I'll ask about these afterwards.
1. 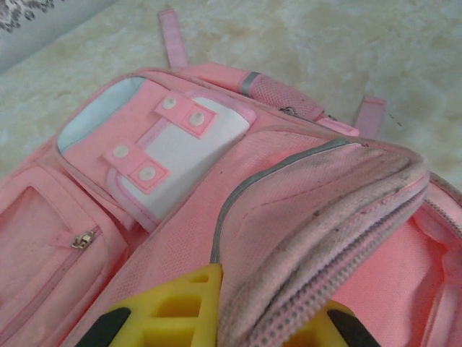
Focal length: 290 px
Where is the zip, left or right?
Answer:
Left.
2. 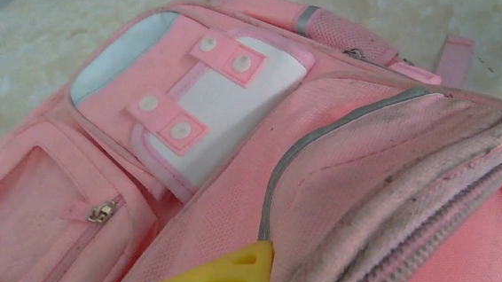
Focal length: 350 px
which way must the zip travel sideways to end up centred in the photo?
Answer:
Right.
